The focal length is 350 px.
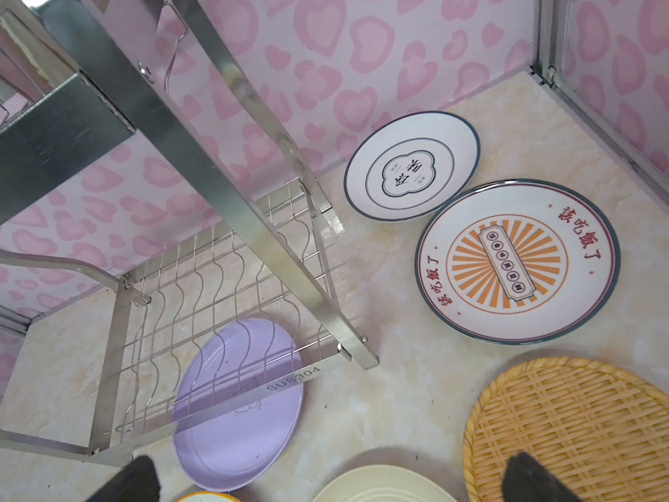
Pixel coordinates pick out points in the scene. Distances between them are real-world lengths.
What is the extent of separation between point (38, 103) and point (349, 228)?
0.414 metres

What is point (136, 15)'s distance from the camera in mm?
223

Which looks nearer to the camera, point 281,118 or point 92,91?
point 92,91

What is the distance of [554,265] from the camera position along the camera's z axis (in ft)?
1.251

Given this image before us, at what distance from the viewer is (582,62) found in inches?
20.74

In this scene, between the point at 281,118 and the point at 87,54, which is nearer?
the point at 87,54

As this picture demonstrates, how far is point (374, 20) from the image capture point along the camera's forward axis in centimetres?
51.3

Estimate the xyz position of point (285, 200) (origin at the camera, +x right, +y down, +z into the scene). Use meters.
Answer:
(-0.077, -0.072, 0.554)

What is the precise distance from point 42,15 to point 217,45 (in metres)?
0.208

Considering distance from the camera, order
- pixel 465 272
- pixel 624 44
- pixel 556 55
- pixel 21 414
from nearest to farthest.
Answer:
pixel 465 272 < pixel 624 44 < pixel 556 55 < pixel 21 414

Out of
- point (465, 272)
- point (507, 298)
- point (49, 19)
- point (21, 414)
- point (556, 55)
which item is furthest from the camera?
point (21, 414)

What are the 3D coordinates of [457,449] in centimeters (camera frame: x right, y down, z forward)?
(11.9, 18.1, 33.0)

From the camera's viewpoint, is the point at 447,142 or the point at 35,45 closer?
the point at 35,45

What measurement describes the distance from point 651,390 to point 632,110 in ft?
1.150

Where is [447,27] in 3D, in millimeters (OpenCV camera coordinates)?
(164, -303, 534)

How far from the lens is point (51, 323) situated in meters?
0.750

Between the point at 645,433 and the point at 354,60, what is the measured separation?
1.742 feet

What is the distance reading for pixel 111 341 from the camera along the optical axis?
0.529 metres

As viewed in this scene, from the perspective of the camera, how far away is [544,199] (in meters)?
0.416

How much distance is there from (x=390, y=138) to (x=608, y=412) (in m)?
0.438

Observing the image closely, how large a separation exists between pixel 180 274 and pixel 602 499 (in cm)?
63.3

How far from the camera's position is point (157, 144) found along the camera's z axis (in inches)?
6.66

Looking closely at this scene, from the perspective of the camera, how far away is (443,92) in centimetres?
60.2
